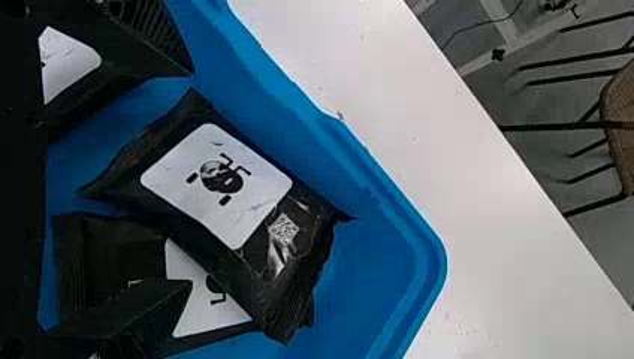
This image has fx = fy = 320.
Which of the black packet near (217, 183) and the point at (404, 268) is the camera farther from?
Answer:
the point at (404, 268)
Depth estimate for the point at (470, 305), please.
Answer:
12.0 inches
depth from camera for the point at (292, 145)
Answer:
7.8 inches
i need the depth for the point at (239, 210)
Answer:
6.8 inches
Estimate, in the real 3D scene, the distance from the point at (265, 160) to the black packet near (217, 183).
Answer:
1.3 inches
